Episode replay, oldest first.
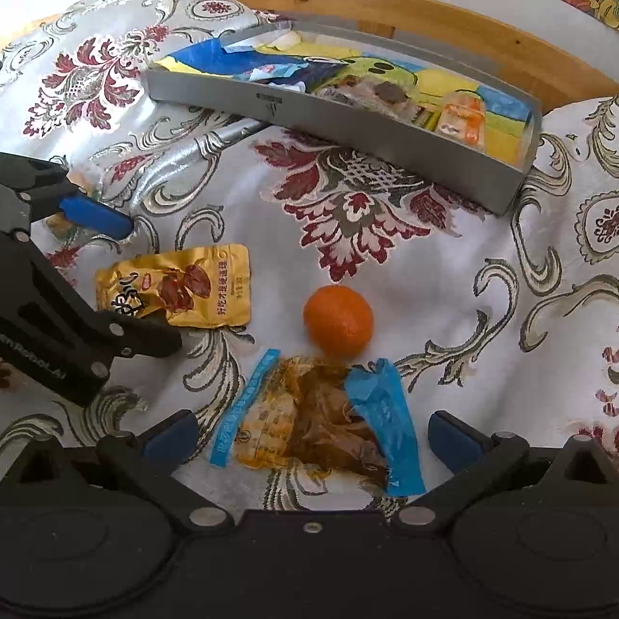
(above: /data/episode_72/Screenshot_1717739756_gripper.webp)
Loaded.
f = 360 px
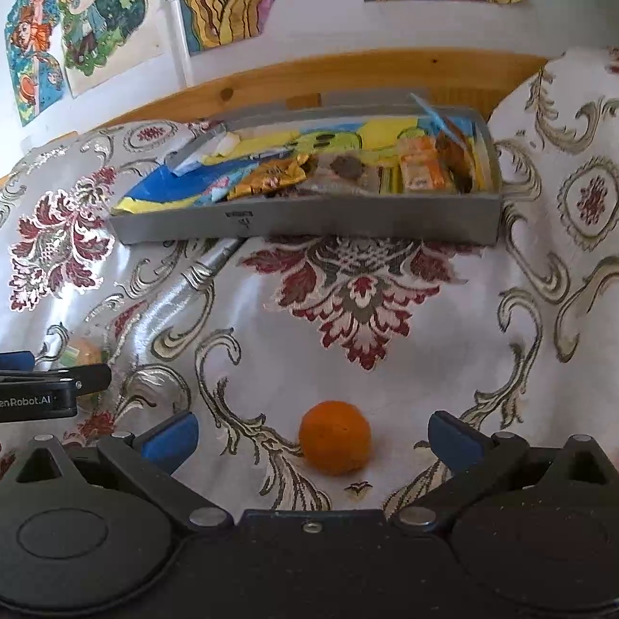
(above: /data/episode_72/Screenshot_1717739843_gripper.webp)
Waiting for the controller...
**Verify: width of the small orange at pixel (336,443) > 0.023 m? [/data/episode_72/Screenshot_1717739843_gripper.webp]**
yes

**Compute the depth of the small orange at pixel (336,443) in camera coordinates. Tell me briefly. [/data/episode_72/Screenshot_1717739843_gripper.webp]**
It's about 0.167 m away.

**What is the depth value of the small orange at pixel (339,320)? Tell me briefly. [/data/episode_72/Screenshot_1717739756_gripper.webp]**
About 0.174 m.

